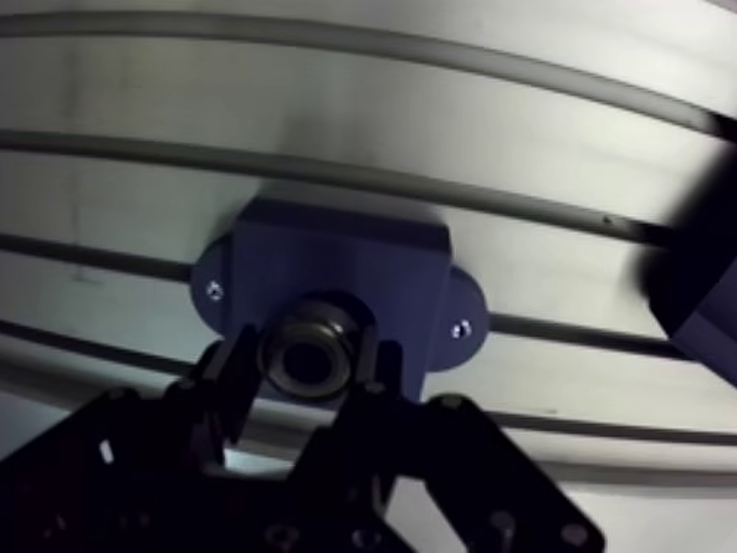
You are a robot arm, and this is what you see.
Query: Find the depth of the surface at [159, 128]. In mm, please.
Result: 199 millimeters
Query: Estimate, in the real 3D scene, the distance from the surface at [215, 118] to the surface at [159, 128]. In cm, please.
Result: 2.4 centimeters
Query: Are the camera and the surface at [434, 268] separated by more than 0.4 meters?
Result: no
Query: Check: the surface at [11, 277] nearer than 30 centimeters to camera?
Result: yes
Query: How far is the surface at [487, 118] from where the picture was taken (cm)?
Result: 18.9 centimeters
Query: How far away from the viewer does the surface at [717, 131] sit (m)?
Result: 0.187 meters
